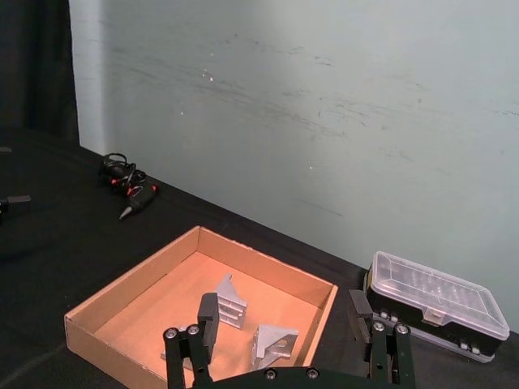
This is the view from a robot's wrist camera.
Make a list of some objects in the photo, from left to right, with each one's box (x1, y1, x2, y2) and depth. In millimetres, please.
1. cardboard box: [65, 227, 337, 389]; 311 mm
2. black soldering iron: [119, 180, 158, 220]; 520 mm
3. plastic organizer case: [365, 252, 509, 362]; 372 mm

